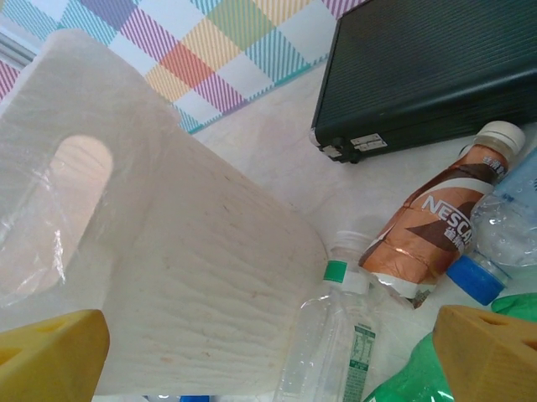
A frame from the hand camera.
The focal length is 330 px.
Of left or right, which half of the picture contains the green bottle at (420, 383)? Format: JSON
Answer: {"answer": "right"}
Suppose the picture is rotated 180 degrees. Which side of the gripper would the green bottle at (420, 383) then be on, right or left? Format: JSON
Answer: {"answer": "left"}
